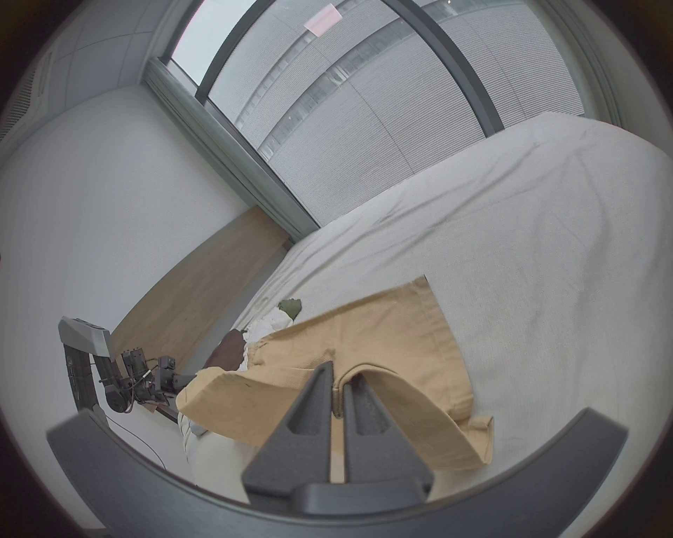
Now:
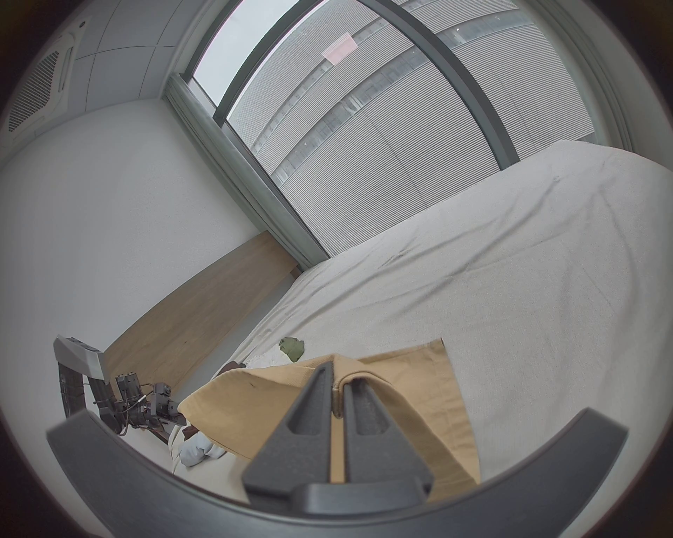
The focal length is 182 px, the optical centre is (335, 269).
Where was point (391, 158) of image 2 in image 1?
[377, 128]
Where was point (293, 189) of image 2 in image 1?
[281, 162]
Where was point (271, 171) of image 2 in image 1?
[257, 146]
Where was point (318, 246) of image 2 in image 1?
[308, 217]
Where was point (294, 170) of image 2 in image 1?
[280, 144]
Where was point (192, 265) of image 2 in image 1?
[185, 244]
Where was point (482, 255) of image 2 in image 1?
[461, 208]
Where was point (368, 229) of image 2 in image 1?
[357, 198]
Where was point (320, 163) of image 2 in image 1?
[307, 135]
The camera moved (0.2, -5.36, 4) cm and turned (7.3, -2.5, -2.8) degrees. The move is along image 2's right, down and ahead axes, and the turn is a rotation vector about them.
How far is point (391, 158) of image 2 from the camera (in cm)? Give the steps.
Match in image 1: (377, 128)
Lens distortion: too large to triangulate
Depth ≈ 92.9 cm
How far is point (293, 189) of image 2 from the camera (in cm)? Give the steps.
Match in image 1: (281, 162)
Lens distortion: too large to triangulate
Depth ≈ 127.7 cm
